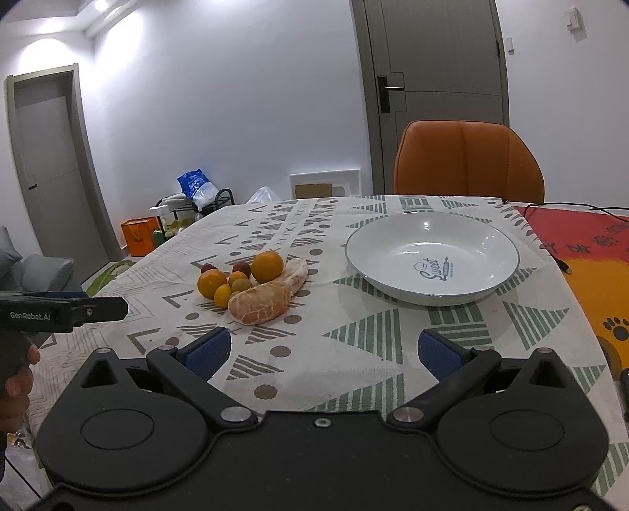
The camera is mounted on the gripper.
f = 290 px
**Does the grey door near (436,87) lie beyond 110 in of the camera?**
no

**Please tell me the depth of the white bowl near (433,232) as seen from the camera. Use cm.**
It's roughly 39.0 cm from the lens.

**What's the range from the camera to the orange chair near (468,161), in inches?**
That's 30.3 in.

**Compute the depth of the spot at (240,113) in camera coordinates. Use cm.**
Around 173.3 cm.

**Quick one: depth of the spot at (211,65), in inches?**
Close to 62.2 in.

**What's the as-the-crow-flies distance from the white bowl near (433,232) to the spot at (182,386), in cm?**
I'd say 38.4 cm.

